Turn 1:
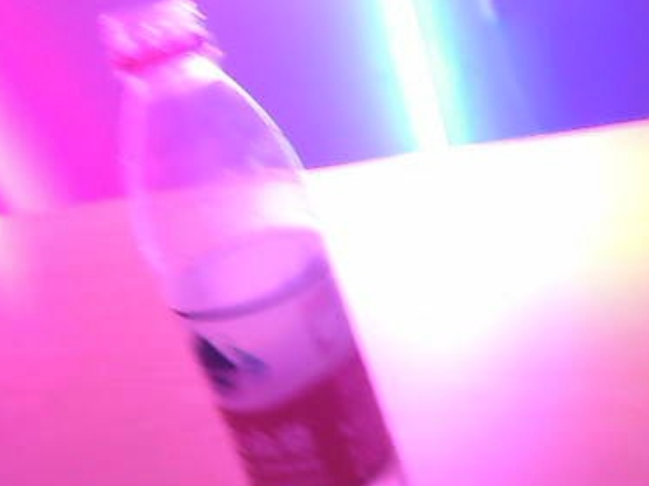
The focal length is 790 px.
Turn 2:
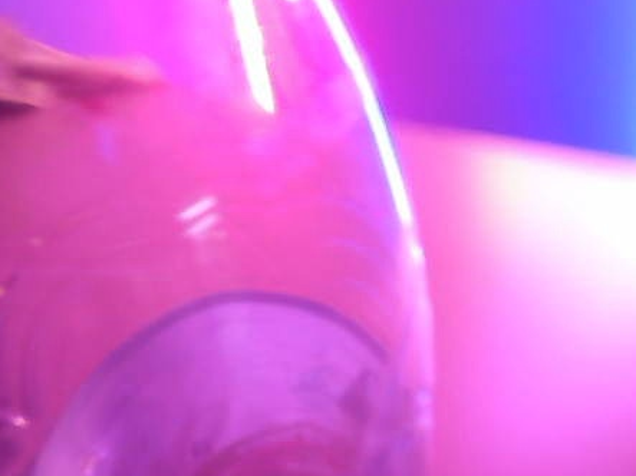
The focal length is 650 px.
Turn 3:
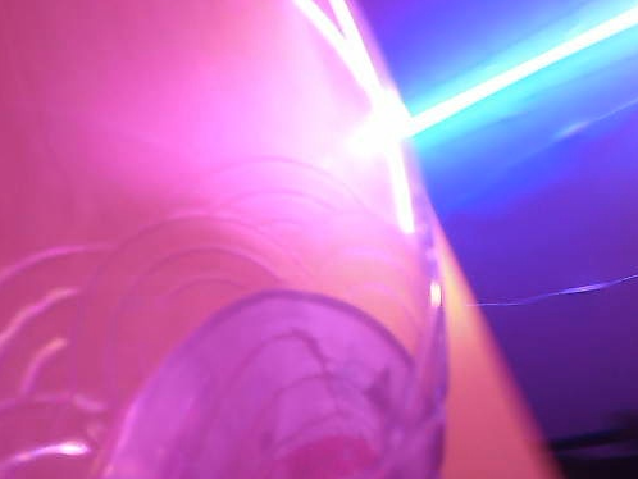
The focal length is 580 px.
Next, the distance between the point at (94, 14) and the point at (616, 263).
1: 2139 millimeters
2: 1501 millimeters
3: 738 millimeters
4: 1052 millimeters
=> 2: 1501 millimeters
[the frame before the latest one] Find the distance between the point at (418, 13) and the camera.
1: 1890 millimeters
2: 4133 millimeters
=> 1: 1890 millimeters
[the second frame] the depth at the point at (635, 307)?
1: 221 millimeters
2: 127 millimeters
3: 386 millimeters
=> 3: 386 millimeters
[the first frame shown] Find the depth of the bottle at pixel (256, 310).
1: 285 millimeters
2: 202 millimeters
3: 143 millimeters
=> 1: 285 millimeters
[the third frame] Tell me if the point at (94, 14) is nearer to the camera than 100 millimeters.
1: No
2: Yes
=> 1: No
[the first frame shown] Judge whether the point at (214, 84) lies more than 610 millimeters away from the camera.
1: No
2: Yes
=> 1: No
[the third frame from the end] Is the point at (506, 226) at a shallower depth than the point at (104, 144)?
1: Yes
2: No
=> 1: Yes
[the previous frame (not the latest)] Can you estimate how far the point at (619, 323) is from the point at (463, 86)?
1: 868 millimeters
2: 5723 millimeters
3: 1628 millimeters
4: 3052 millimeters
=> 3: 1628 millimeters
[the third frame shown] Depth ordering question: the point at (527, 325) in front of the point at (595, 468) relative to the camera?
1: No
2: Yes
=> 1: No
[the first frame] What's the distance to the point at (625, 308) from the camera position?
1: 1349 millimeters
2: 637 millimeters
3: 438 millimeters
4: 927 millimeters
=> 3: 438 millimeters
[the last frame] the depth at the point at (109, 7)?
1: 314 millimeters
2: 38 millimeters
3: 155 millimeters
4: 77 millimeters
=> 1: 314 millimeters
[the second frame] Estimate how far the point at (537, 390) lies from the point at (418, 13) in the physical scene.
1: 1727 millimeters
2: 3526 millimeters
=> 1: 1727 millimeters
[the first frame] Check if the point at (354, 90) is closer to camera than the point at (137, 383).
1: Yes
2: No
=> 2: No
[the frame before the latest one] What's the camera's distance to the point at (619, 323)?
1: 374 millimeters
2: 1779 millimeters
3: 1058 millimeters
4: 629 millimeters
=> 1: 374 millimeters
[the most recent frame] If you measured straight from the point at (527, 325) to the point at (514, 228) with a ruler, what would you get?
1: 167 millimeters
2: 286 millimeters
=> 2: 286 millimeters
